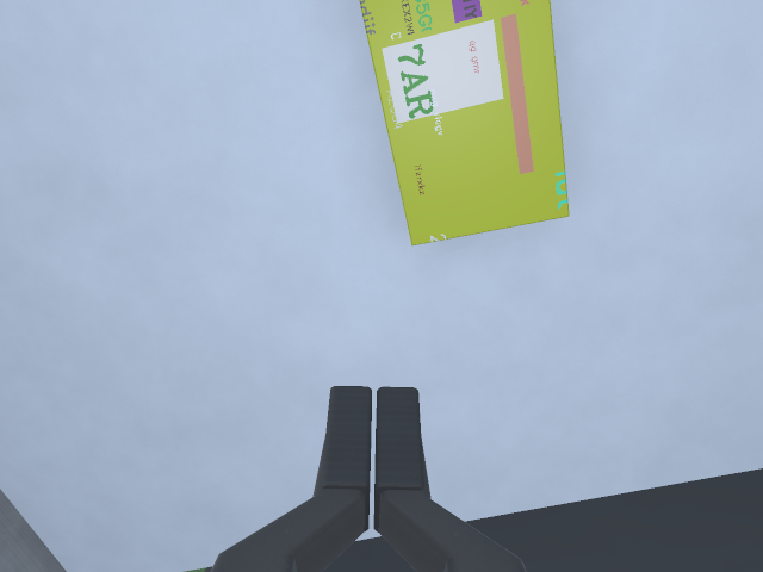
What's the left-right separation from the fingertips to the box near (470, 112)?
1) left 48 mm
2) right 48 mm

2

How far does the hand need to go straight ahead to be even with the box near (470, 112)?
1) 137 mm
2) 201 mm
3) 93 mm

2

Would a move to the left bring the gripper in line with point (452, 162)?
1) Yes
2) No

2

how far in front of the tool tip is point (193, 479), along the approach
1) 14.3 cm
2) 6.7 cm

1

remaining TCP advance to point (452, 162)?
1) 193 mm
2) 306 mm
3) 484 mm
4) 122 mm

1

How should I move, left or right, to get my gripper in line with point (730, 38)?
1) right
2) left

1

